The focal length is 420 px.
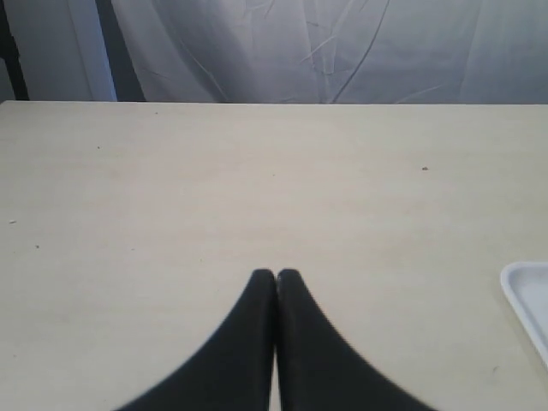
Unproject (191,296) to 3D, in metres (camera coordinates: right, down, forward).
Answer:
(-0.064, 0.086, 0.331)

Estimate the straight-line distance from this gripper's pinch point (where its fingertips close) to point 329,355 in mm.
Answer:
46

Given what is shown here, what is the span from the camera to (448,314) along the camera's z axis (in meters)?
0.320

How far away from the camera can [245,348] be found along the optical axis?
7.7 cm

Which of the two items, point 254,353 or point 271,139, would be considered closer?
point 254,353

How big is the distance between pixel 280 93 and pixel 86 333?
1.958 feet

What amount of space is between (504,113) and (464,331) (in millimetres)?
434

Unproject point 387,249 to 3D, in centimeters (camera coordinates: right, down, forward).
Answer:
(10.3, 5.7, 37.8)

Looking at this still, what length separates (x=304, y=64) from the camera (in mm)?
772

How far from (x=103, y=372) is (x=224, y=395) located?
0.257m

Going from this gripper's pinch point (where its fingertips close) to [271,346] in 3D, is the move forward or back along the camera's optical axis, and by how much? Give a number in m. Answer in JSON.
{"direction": "back", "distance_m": 0.032}

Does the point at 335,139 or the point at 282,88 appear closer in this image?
the point at 335,139

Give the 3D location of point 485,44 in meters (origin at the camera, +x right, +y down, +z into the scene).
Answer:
(0.363, -0.244, 0.729)

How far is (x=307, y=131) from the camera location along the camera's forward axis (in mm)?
569

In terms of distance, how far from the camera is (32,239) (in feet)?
1.259

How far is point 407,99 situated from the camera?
793 millimetres

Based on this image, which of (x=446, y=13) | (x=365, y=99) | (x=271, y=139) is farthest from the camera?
(x=365, y=99)

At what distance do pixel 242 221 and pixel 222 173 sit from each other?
0.298 ft

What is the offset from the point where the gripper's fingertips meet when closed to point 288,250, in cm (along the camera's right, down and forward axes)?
(1.3, 2.5, 25.5)

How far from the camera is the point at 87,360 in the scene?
28.6 centimetres

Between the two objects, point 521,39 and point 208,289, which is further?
point 521,39

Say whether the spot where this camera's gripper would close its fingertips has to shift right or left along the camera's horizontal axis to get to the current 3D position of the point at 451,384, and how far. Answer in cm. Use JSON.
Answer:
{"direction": "right", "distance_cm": 11.3}

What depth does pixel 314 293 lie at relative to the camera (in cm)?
33.5

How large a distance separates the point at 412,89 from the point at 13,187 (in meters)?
0.651

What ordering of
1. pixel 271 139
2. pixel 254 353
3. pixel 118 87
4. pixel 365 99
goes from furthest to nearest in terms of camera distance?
pixel 118 87 > pixel 365 99 > pixel 271 139 > pixel 254 353

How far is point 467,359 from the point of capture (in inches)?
11.40

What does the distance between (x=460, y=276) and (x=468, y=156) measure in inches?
8.52
